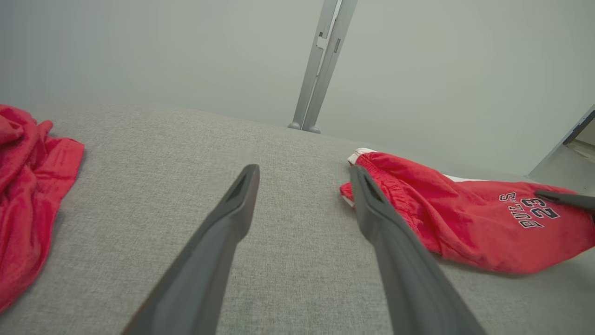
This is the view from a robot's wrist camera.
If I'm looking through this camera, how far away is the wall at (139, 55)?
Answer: 0.581 m
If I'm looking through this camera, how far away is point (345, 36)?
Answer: 0.590 m
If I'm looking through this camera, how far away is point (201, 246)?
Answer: 0.064 m
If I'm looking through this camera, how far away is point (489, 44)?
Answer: 0.615 m
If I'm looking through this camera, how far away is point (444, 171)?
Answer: 0.414 m
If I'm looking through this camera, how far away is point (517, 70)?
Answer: 0.661 m
